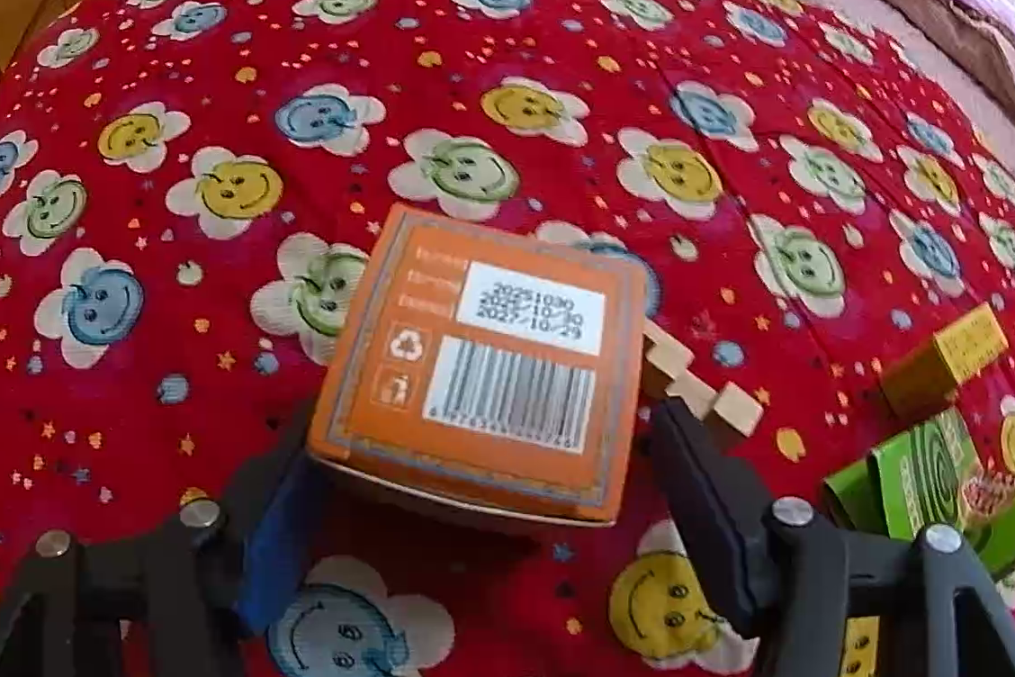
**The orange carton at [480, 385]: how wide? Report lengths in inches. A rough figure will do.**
About 2 in, judging by the image.

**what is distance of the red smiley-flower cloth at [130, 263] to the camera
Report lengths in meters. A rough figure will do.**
0.14 m or so.

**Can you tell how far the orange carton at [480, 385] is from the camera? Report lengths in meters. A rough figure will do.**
That's 0.09 m.

